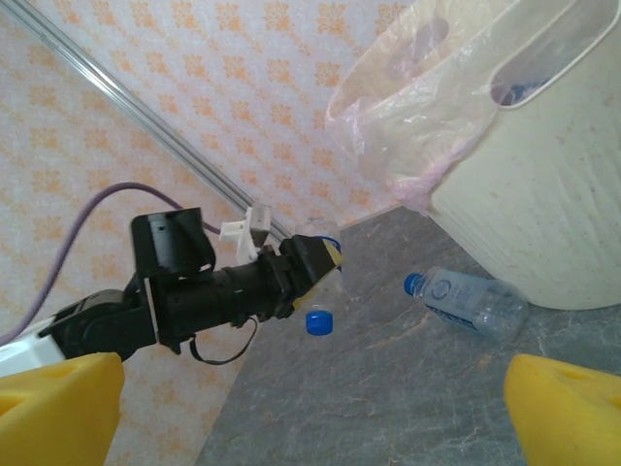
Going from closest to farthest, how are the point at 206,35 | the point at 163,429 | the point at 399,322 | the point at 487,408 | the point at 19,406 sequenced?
the point at 19,406 → the point at 487,408 → the point at 399,322 → the point at 206,35 → the point at 163,429

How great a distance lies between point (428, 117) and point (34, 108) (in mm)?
831

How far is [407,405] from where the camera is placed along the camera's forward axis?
451mm

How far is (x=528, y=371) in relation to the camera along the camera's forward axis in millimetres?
85

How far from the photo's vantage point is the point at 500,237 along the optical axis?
33.3 cm

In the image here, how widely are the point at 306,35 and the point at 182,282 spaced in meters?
0.47

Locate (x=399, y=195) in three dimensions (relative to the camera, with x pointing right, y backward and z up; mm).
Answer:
(78, -351, 32)

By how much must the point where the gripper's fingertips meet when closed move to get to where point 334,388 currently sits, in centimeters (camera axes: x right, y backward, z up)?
(2.9, -46.6, -20.0)

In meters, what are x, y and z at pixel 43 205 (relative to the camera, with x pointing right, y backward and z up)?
(-0.517, -0.715, 0.047)

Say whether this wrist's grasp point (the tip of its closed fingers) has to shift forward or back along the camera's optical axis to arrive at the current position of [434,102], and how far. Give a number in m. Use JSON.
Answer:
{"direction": "forward", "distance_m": 0.148}

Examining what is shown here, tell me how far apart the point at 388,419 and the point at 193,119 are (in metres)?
0.73

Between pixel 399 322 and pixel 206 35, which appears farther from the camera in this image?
pixel 206 35

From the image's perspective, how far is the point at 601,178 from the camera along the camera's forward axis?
274 mm

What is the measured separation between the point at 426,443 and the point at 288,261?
0.24 meters

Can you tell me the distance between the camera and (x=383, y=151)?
0.29 meters

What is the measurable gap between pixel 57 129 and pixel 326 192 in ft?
1.90

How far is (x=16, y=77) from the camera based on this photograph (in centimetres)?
75.0

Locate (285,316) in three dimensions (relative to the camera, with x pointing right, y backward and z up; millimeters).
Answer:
(-33, -436, -99)

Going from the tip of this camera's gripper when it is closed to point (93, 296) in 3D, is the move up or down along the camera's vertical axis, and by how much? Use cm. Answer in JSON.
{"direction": "down", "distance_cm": 2.9}

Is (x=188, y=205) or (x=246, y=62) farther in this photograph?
(x=188, y=205)

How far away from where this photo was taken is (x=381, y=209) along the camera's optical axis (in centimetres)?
85.3

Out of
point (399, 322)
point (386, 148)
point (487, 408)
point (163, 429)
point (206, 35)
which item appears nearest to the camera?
point (386, 148)

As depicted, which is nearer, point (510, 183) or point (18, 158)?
point (510, 183)

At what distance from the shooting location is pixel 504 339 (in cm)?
40.7

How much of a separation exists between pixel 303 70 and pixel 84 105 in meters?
0.50

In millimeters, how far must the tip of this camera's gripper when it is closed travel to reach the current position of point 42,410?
56

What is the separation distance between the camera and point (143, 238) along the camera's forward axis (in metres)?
0.34
